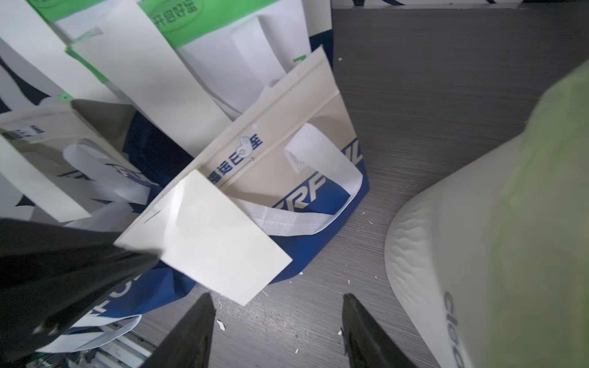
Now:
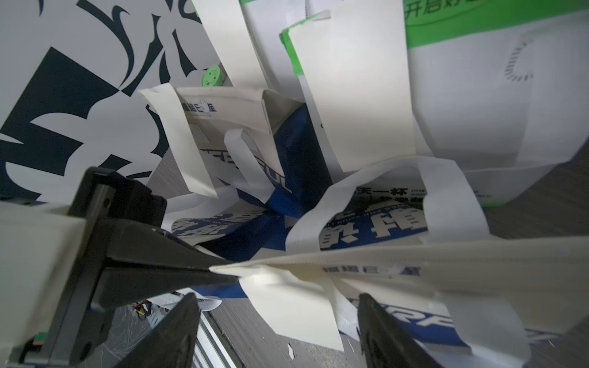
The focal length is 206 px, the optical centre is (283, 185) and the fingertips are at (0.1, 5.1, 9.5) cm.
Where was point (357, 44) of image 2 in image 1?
[136, 50]
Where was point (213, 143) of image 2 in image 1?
[64, 164]
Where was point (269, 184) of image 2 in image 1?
[139, 185]
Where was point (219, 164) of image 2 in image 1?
[86, 185]
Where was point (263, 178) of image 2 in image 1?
[130, 182]
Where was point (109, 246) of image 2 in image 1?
out of view
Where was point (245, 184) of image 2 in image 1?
[116, 194]
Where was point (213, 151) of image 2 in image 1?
[71, 173]
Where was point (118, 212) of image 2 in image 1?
out of view
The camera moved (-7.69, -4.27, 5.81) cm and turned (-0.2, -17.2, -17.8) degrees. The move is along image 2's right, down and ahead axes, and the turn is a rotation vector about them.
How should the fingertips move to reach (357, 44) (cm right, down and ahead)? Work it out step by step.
Same point in image 1: (136, 50)
Lens distortion: small
Corrected for the turn = (136, 50) rotated by (0.2, 17.2, 17.8) degrees = (254, 40)
Shift in x = 254 - 357 = -103 px
Pixels from centre = 254 - 283 = -29 px
Depth = (focal length * move right - pixels from centre * move ahead) / shift = (206 * (-7.69) - (-29) * 5.81) / (-103) = (-1584.14 - (-168.49)) / (-103) = -1415.65 / (-103) = 13.7 cm
Right of the camera ≈ 5.0 cm
Down from the camera ≈ -8.7 cm
From the fingertips = (right, down, depth) - fingertips = (5.0, -8.7, 13.7) - (0.1, 5.1, 9.5) = (4.9, -13.8, 4.2) cm
Is that point where the fingertips would close? no
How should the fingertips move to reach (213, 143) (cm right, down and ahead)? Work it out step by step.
Same point in image 1: (64, 164)
Lens distortion: small
Corrected for the turn = (64, 164) rotated by (0.2, 17.2, 17.8) degrees = (178, 124)
Shift in x = 178 - 213 = -35 px
Pixels from centre = 178 - 283 = -105 px
Depth = (focal length * move right - pixels from centre * move ahead) / shift = (206 * (-7.69) - (-105) * 5.81) / (-35) = (-1584.14 - (-610.05)) / (-35) = -974.09 / (-35) = 27.8 cm
Right of the camera ≈ -9.4 cm
Down from the camera ≈ -5.3 cm
From the fingertips = (right, down, depth) - fingertips = (-9.4, -5.3, 27.8) - (0.1, 5.1, 9.5) = (-9.5, -10.4, 18.3) cm
Is that point where the fingertips would close? no
